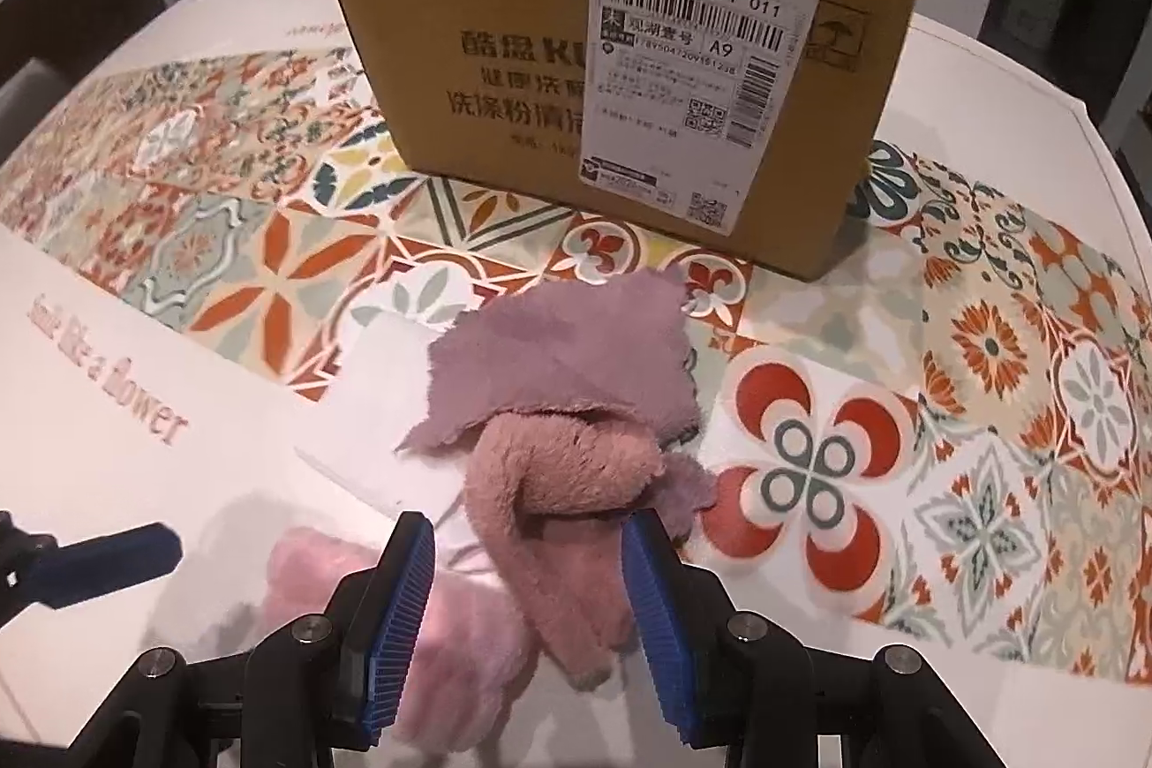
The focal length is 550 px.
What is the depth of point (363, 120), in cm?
33.0
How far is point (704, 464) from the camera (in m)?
0.196
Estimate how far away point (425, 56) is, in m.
0.207
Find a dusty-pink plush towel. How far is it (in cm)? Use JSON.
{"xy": [476, 639], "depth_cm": 15.7}
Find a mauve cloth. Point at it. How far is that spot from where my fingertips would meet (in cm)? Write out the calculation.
Where the fingertips would meet: at (530, 531), depth ≈ 12.9 cm
Mauve cloth: at (564, 344), depth ≈ 21.7 cm
Ahead = object depth − fingertip depth = 21.7 − 12.9 = 8.8 cm
Right of the fingertips ≈ 1.4 cm
Down from the fingertips ≈ -5.1 cm
Straight-line distance = √(ahead² + right² + down²) = √(8.8² + 1.4² + (-5.1)²) = 10.3 cm
